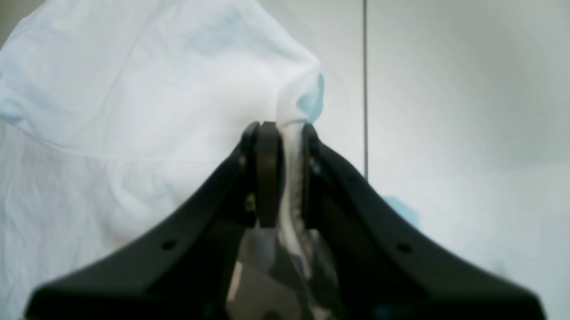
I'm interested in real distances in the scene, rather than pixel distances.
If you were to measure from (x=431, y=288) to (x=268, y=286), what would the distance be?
8.6cm

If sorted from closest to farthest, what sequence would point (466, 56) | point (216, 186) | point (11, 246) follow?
point (216, 186) → point (466, 56) → point (11, 246)

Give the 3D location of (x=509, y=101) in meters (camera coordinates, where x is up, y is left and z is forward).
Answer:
(0.025, -0.095, 0.102)

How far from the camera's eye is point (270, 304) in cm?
11.4

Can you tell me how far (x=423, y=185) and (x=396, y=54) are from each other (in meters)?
0.063

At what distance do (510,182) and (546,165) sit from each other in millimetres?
15

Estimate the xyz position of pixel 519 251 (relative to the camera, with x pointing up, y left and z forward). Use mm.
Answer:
(-37, -94, 96)

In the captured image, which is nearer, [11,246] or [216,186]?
[216,186]

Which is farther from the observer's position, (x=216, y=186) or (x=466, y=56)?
(x=466, y=56)

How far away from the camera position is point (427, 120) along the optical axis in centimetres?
11.0

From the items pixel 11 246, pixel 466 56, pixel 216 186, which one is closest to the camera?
pixel 216 186

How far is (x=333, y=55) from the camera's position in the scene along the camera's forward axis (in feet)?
0.407

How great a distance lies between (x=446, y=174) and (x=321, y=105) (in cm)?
6.5

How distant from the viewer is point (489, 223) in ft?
0.328

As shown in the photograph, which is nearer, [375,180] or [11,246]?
[375,180]

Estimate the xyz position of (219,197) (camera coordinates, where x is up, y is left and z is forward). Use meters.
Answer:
(-0.011, 0.020, 0.074)

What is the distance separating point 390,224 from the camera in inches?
2.45

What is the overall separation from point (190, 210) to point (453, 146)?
4.29 inches

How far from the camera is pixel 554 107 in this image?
9.8 cm

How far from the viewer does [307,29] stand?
12.8 cm

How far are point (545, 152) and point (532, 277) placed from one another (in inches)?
1.98

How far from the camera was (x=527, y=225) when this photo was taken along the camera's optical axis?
9.6cm

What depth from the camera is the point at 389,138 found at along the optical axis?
0.113 meters
